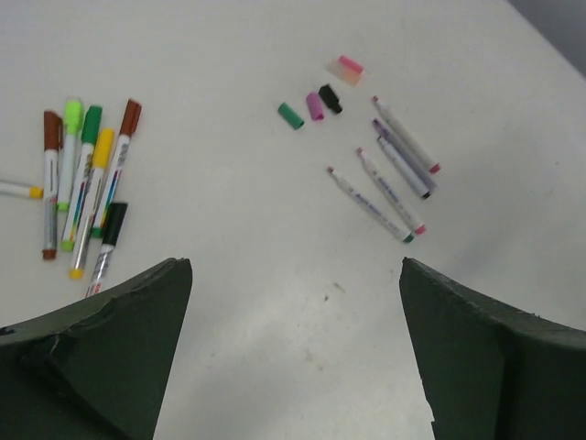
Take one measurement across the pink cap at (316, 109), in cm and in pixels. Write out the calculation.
Actual span ≈ 3.1 cm
Opposite edges: (311, 92), (319, 119)
Span in pixels = √((319 − 311)² + (119 − 92)²) = 28 px
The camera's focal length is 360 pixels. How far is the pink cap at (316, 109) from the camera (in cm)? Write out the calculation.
Depth = focal length × actual span / span in pixels = 360 × 3.1 / 28 = 39.9 cm
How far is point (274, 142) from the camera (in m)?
0.374
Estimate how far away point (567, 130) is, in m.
0.462
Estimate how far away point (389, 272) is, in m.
0.350
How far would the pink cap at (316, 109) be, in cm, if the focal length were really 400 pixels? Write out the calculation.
Depth = focal length × actual span / span in pixels = 400 × 3.1 / 28 = 44.3 cm
